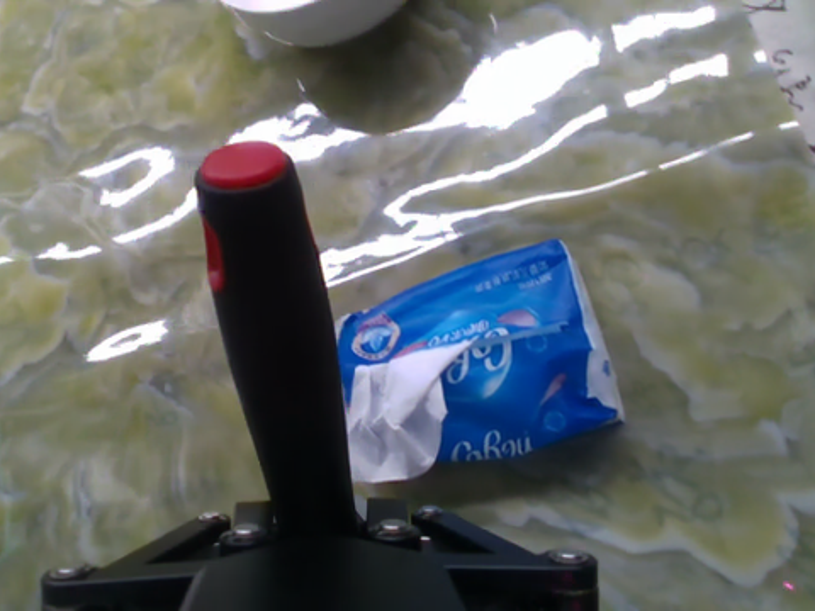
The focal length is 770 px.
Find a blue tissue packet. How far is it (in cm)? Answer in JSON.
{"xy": [481, 367], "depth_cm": 39.7}
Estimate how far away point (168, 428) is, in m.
0.53
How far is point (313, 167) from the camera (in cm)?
54.7
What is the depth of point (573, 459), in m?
0.41
